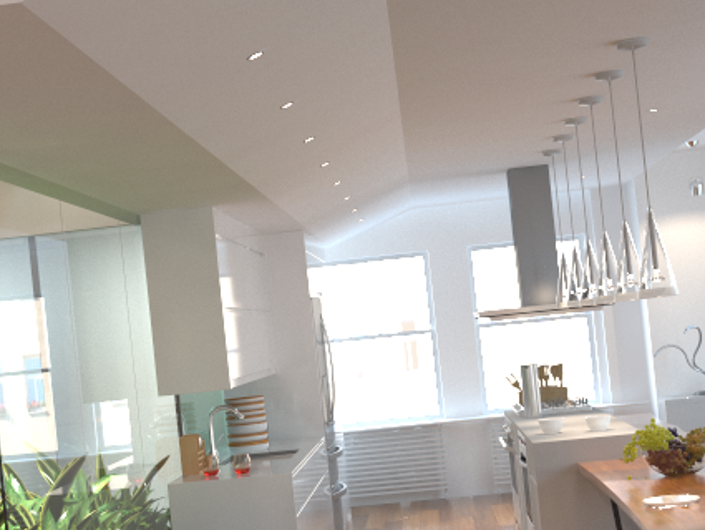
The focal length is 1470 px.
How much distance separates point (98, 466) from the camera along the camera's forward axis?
631 centimetres

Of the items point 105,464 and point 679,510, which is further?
point 105,464

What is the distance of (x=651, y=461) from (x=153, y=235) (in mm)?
2846

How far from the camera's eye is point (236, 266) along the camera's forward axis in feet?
28.2

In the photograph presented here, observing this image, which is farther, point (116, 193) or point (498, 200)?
point (498, 200)

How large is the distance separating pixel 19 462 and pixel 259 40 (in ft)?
5.94

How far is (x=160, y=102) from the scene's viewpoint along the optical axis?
14.6ft

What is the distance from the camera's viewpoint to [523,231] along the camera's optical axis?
10.2 m

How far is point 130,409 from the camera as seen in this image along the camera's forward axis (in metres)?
7.11

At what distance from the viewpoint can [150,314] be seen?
7847 millimetres

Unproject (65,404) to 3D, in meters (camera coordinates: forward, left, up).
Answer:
(5.86, 1.16, -0.56)

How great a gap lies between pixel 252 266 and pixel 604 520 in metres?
2.86

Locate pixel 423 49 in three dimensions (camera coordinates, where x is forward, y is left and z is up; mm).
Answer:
(5445, -258, 786)

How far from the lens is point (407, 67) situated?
579 centimetres

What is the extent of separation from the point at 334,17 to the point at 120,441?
3.00 m

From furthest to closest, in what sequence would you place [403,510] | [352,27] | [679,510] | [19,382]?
[403,510]
[679,510]
[19,382]
[352,27]

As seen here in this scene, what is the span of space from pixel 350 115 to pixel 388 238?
6.53m

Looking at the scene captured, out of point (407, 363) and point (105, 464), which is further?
point (407, 363)

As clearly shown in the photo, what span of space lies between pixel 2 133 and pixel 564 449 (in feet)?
13.8

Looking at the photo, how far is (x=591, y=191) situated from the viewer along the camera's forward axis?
12.7 m

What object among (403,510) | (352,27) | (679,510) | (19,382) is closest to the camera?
(352,27)

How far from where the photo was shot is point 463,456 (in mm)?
12795

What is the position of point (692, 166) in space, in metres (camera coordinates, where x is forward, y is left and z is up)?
(12.25, -2.77, 0.79)
